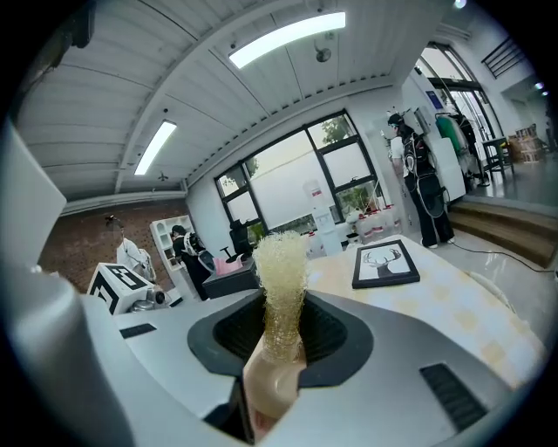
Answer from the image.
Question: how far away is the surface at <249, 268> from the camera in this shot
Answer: 0.43m

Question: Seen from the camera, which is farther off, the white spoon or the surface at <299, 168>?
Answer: I'd need a view that shows the white spoon, and this one doesn't.

